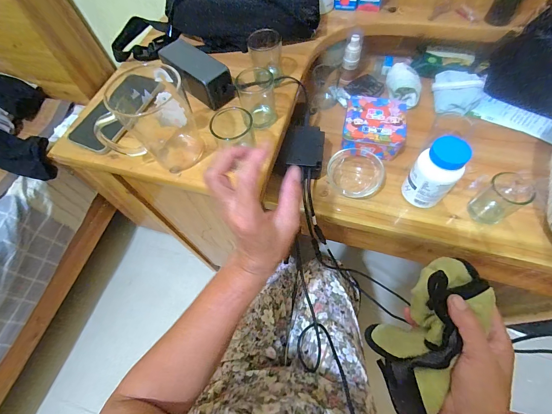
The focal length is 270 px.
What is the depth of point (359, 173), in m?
0.44
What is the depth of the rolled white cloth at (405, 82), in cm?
52.5
